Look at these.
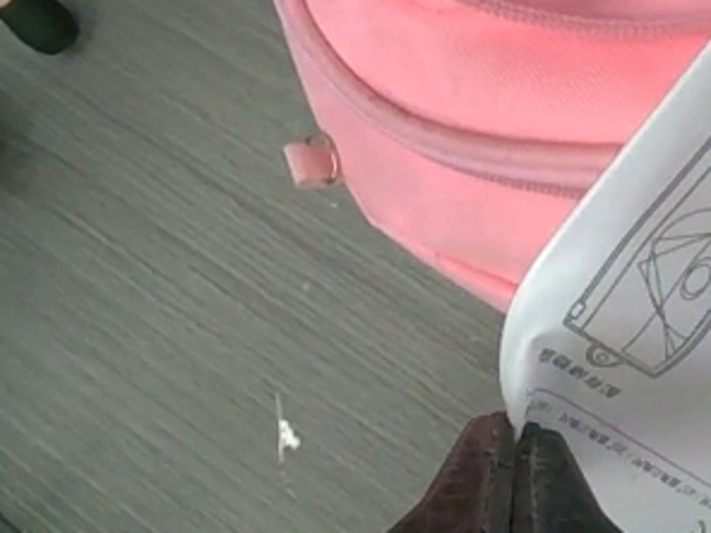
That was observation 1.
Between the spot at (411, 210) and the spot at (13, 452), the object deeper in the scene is the spot at (13, 452).
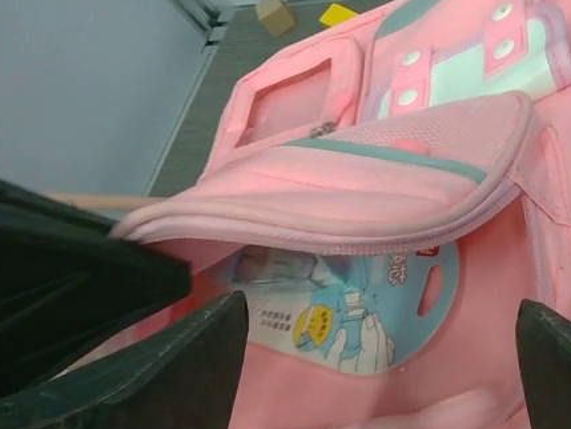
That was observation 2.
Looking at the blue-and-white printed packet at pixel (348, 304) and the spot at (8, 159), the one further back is the spot at (8, 159).
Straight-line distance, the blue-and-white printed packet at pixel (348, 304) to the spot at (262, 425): 2.4 inches.
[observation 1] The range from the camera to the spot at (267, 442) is 14.9 inches.
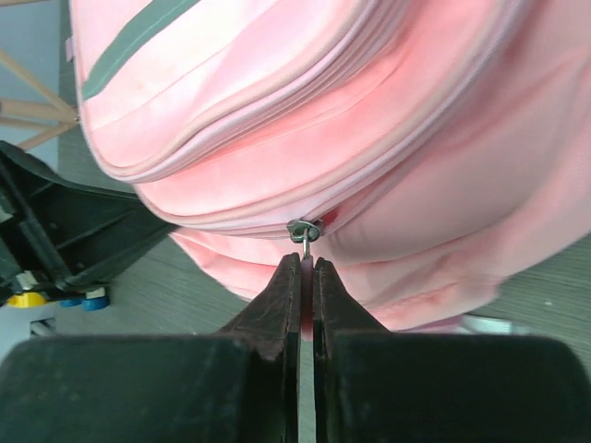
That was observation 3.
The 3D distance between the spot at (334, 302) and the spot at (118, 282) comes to 17.2 inches.
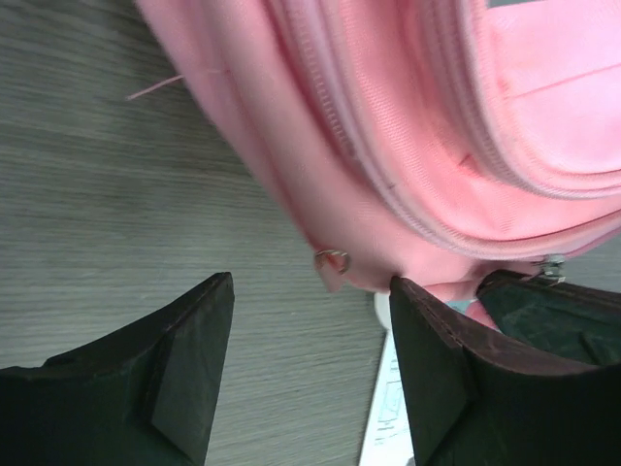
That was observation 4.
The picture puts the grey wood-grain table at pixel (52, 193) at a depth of 6.2 inches.
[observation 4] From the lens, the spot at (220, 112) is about 4.6 inches away.
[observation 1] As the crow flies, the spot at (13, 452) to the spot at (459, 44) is 11.9 inches.
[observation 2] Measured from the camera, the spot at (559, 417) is 4.1 inches away.
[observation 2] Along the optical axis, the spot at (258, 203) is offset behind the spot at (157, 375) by 3.1 inches.
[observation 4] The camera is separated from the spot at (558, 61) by 4.4 inches.
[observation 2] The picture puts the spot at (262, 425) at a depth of 9.5 inches.
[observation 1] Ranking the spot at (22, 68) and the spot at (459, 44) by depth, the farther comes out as the spot at (22, 68).
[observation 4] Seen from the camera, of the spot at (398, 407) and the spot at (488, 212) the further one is the spot at (398, 407).
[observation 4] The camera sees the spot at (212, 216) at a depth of 7.6 inches.
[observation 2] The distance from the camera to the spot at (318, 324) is 9.9 inches.
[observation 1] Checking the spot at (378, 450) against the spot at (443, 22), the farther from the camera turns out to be the spot at (378, 450).
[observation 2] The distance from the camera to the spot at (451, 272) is 8.7 inches.
